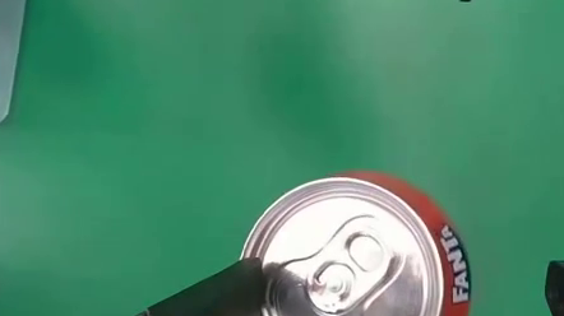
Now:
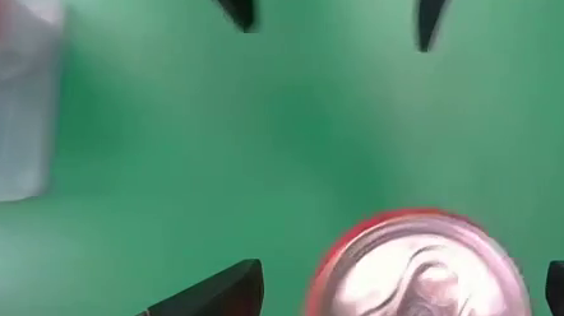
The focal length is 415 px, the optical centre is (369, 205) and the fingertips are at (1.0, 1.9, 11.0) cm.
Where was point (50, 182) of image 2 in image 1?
[12, 112]
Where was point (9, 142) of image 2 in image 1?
out of view
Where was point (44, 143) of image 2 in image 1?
[9, 69]
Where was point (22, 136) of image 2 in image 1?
out of view
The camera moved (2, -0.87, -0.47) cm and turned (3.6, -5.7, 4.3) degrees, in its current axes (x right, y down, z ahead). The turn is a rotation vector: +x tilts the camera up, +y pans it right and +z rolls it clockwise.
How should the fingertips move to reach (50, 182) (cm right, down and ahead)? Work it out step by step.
Match in image 1: (12, 112)
Lens distortion: small
Without the rotation = (12, 112) rotated by (-3.6, 5.7, -4.3) degrees = (77, 168)
Disparity in x = 77 - 50 = 27 px
Pixels from centre = 77 - 369 = -292 px
Depth = (focal length × move right - pixels from centre × move ahead) / disparity = (415 × 2 - (-292) × (-0.47)) / 27 = (830 - 137.24) / 27 = 692.76 / 27 = 25.7 cm
Right of the camera ≈ -20.1 cm
Down from the camera ≈ -1.4 cm
Offset = (right, down, depth) - fingertips = (-20.1, -1.4, 25.7) - (1.0, 1.9, 11.0) = (-21.1, -3.3, 14.7) cm
Is that point where the fingertips would close? no
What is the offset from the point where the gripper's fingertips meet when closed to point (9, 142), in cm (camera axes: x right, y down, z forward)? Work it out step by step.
Match in image 1: out of view, so can't triangulate
Estimated depth ≈ 24.4 cm
Right of the camera ≈ -21.5 cm
Down from the camera ≈ -3.8 cm
Offset = (right, down, depth) - fingertips = (-21.5, -3.8, 24.4) - (1.0, 1.9, 11.0) = (-22.5, -5.7, 13.4) cm
Is that point where the fingertips would close? no
